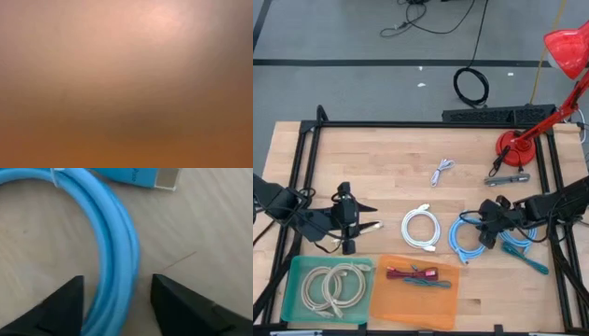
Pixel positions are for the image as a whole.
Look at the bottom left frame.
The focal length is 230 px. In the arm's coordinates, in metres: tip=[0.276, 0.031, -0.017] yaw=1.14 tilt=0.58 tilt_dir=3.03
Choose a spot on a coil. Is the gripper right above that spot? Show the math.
Coil: pixel (114, 292)
Where the gripper would land: (117, 283)
Offset right in the picture ≈ 0.001 m
Offset up in the picture ≈ -0.004 m
Picture right, in the arm's axes = (cos(yaw), sin(yaw)) = (cos(1.14), sin(1.14)) = (0.418, 0.909)
Picture up, in the arm's axes = (-sin(yaw), cos(yaw)) = (-0.909, 0.418)
Move = offset right * picture right + offset up * picture up = 0.001 * (0.418, 0.909) + (-0.004) * (-0.909, 0.418) = (0.004, -0.001) m
Goal = tip + move = (0.276, 0.031) + (0.004, -0.001) = (0.280, 0.030) m
Distance to move = sqrt(0.004^2 + (-0.001)^2) = 0.004 m
Lined up (within 0.02 m)? 0.004 < 0.02, so yes
